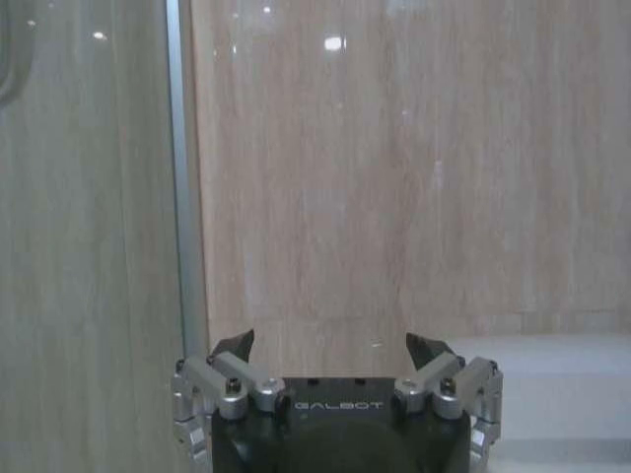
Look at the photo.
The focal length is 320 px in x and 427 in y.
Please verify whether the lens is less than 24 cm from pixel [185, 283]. No.
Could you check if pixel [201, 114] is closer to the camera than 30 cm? No.
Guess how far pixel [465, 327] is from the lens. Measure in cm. 56.8 cm.
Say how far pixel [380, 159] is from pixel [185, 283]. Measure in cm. Just about 38.6 cm.
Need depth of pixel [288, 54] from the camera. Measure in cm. The depth is 58.0 cm.
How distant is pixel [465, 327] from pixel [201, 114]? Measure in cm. roughly 56.2 cm
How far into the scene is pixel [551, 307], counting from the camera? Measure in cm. 55.4 cm.
